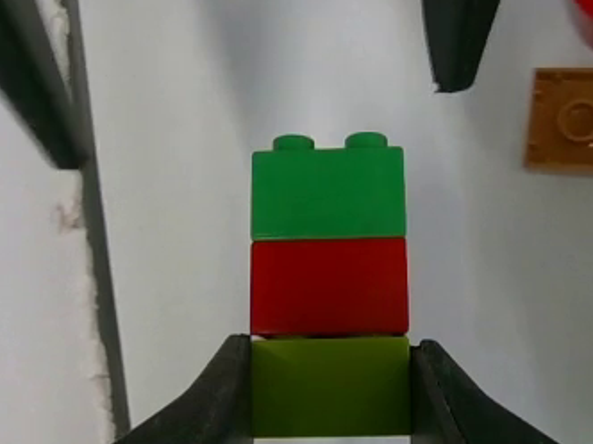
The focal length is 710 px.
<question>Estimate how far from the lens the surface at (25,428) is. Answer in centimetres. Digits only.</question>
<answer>29.9</answer>
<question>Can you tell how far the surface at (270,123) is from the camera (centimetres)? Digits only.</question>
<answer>27.1</answer>
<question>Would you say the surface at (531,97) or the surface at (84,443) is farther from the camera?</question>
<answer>surface at (84,443)</answer>
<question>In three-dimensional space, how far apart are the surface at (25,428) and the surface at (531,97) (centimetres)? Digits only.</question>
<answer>24.0</answer>
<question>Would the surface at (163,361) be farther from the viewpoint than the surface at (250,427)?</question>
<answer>Yes.</answer>
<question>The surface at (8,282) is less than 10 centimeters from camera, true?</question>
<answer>No.</answer>
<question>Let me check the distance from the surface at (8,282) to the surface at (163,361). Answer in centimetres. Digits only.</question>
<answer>8.7</answer>
